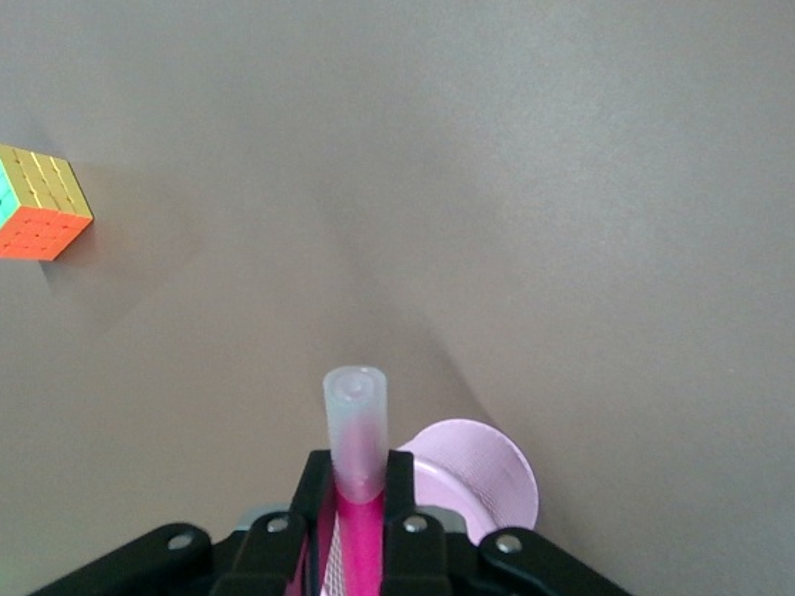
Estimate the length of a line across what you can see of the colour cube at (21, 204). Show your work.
True span ≈ 8.3 cm
Opposite edges: (17, 259), (26, 150)
Span in pixels = √((26 − 17)² + (259 − 150)²) = 109 px
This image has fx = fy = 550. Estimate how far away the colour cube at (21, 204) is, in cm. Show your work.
Depth = focal length × true span ÷ span in pixels = 550 × 8.3 ÷ 109 = 41.9 cm
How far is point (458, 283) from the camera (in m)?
0.315
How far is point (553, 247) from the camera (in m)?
0.294
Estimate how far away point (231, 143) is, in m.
0.379
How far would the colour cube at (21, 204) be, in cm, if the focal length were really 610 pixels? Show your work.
Depth = focal length × true span ÷ span in pixels = 610 × 8.3 ÷ 109 = 46.4 cm
